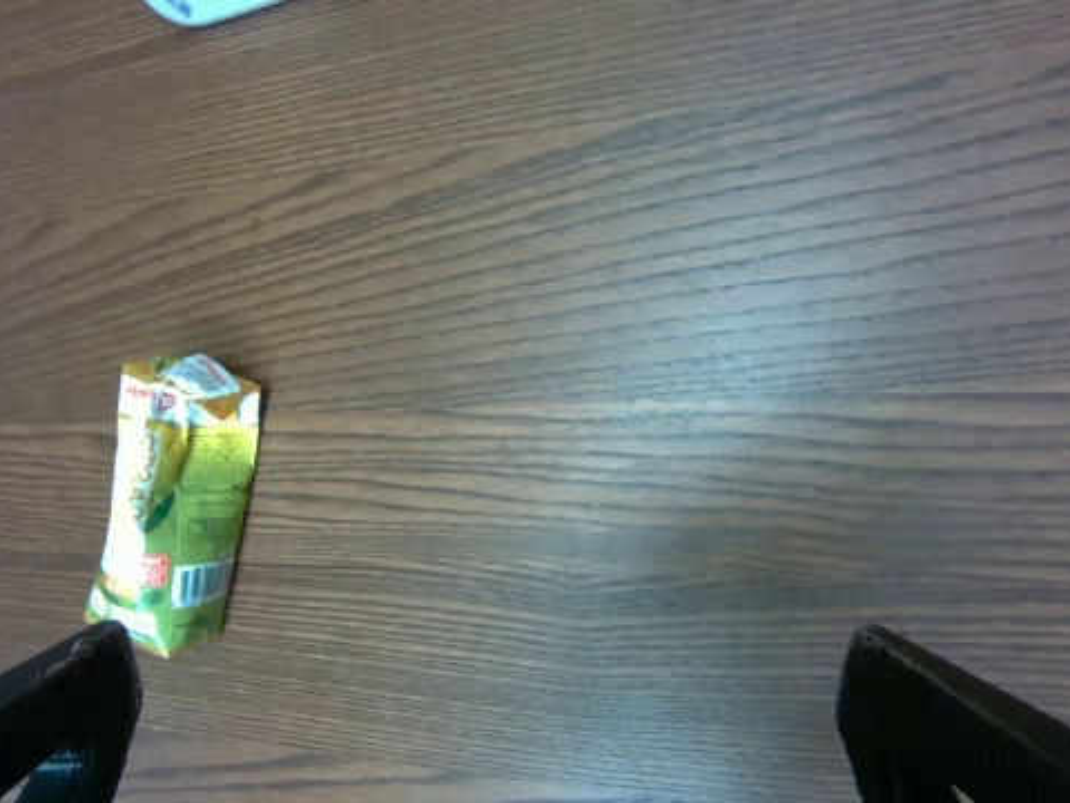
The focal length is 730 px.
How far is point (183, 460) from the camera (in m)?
0.335
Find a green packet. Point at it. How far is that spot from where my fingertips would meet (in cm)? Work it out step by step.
Where the fingertips would meet: pixel (484, 663), depth: about 9.5 cm
Green packet: pixel (188, 409), depth: about 33.4 cm
Ahead = object depth - fingertip depth = 33.4 - 9.5 = 23.9 cm
Right of the fingertips: about -13.8 cm
Down from the fingertips: about -2.9 cm
Distance = sqrt(ahead^2 + right^2 + down^2) = sqrt(23.9^2 + (-13.8)^2 + (-2.9)^2) = 27.7 cm
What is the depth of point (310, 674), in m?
0.348
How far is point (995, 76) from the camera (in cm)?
26.6
